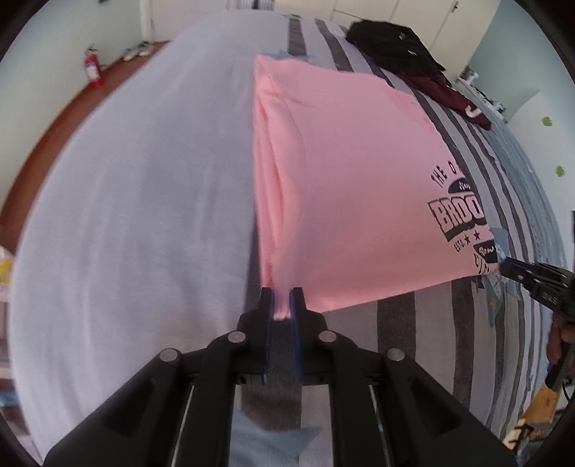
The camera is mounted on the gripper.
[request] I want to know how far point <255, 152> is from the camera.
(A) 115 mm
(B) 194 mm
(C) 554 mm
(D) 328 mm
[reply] B
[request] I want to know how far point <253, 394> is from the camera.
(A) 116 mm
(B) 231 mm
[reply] A
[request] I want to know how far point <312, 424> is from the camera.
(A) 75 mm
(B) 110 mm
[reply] B
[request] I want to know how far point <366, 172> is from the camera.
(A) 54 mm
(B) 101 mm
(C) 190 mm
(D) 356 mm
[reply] C
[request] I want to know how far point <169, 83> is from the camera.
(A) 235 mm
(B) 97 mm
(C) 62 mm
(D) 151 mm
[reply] A
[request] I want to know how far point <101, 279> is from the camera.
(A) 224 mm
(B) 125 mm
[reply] B
